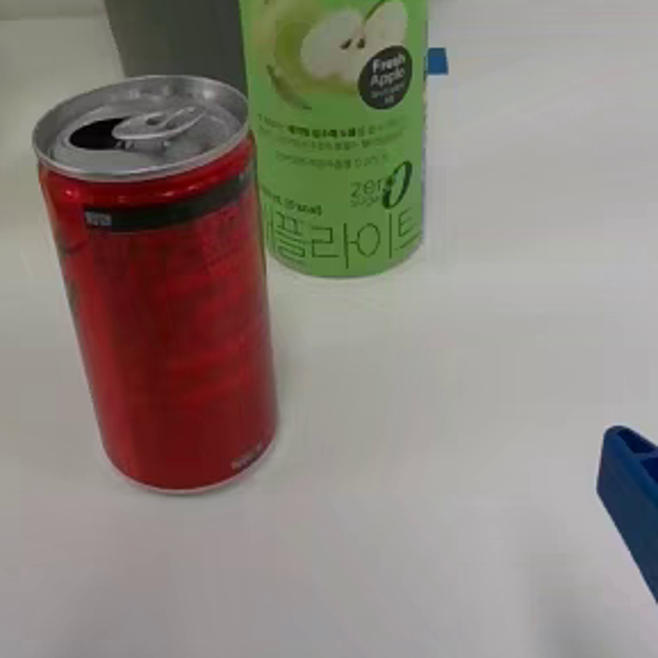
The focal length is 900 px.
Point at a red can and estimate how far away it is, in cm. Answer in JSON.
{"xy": [155, 215], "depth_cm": 19.7}
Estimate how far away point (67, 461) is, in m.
0.263
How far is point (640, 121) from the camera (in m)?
0.420
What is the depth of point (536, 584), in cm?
21.8
